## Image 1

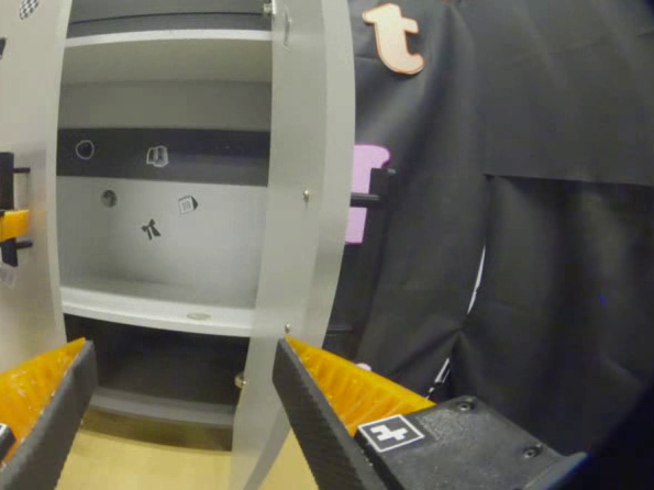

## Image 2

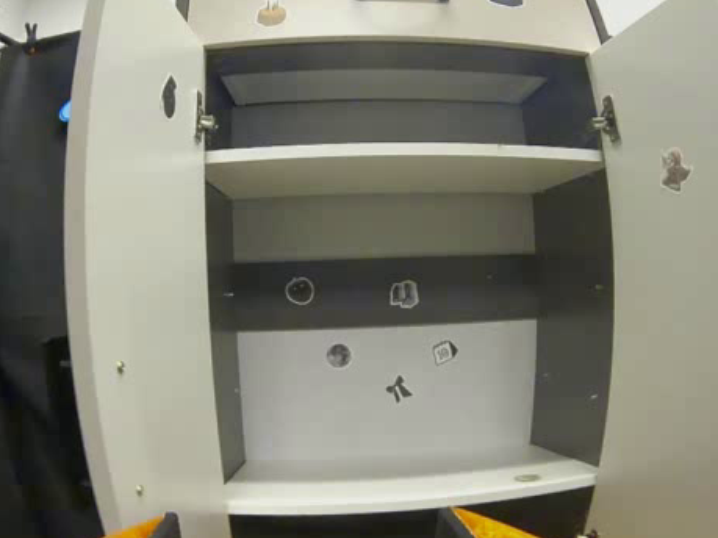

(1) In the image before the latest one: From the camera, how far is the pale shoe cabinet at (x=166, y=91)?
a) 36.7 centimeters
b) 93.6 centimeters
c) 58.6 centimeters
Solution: c
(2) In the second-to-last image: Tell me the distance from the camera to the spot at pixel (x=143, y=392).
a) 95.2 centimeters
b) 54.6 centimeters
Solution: b
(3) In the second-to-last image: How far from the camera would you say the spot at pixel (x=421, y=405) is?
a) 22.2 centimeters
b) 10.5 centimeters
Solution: b
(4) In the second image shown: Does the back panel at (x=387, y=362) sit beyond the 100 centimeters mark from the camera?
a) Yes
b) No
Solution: b
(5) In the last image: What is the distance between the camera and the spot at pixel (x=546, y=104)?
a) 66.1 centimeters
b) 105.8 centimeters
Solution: a
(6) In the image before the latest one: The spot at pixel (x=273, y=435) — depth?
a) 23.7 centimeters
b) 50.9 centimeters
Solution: a
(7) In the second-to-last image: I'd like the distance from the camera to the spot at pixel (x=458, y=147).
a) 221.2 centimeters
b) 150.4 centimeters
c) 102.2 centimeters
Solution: c
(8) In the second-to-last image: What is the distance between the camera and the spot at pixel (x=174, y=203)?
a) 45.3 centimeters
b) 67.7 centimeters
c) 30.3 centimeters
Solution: b
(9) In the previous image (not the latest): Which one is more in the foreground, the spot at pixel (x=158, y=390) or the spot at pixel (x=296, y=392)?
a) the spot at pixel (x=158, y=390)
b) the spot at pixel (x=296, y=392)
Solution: b
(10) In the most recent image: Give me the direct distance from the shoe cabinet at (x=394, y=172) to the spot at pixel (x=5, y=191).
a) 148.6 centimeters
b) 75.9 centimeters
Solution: b
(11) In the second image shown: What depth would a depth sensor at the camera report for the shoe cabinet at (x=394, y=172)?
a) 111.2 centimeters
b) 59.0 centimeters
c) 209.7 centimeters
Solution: b
